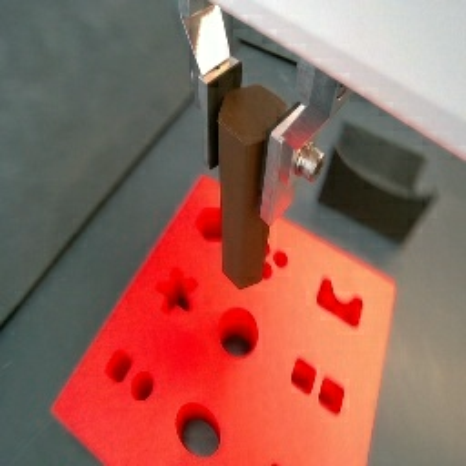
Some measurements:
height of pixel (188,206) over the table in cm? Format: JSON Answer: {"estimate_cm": 4.9}
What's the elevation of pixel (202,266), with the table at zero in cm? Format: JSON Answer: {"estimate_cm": 4.9}
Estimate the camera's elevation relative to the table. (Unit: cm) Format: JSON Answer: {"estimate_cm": 29.8}
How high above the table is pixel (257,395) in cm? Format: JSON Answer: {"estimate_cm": 5.0}
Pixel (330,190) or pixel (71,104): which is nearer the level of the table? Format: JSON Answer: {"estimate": "pixel (330,190)"}
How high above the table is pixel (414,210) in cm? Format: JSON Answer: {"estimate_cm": 4.9}
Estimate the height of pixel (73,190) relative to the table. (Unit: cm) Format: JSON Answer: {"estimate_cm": 3.1}
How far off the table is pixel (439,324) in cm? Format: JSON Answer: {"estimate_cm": 0.0}
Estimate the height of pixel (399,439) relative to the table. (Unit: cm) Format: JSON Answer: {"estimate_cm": 0.0}
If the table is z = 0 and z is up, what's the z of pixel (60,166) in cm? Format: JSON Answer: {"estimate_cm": 5.0}
